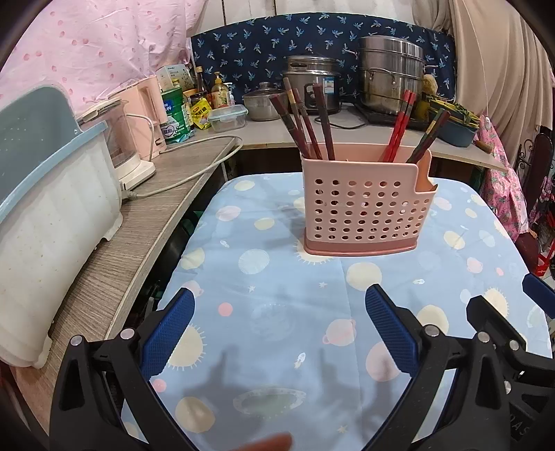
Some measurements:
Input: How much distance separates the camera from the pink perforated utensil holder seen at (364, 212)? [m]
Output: 0.256 meters.
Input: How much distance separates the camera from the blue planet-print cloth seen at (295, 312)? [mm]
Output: 243 millimeters.
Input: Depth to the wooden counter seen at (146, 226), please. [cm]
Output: 29.8 centimeters.
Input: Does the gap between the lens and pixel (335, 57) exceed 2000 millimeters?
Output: No.
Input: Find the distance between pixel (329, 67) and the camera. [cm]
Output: 66.8 centimeters.
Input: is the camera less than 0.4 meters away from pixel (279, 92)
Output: No.
